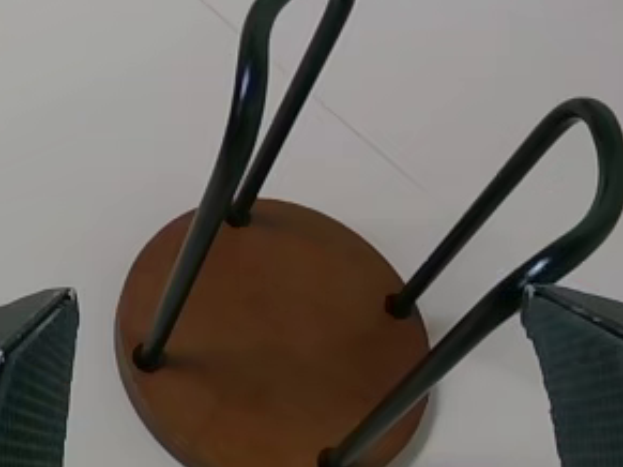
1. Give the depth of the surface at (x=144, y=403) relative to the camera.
24.5 centimeters
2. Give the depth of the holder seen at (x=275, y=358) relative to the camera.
26.9 centimeters
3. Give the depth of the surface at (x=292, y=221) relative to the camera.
30.3 centimeters
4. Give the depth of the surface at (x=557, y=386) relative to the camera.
10.1 centimeters
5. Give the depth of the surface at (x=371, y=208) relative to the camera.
32.6 centimeters
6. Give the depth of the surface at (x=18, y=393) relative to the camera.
7.4 centimeters
